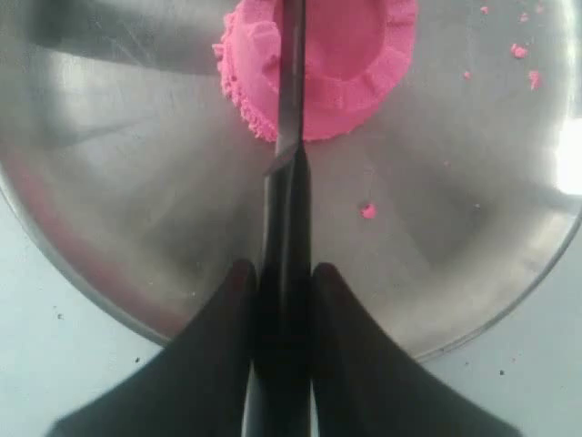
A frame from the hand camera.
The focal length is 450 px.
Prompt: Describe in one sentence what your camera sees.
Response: A long dark tool reaches over a shiny, round metal bowl or dish that holds a bright pink, crumbly-edged lump and a few pink crumbs, all on a pale surface.

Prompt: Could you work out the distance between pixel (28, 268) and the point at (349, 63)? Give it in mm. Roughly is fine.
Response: 138 millimetres.

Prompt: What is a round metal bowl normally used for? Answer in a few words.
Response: Holding or mixing food.

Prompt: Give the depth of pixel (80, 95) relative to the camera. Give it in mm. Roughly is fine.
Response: 175 millimetres.

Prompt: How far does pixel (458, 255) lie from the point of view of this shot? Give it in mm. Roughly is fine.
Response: 190 millimetres.

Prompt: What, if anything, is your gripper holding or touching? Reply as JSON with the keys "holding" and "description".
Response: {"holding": true, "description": "a long, thin, dark tool held between the black fingers"}

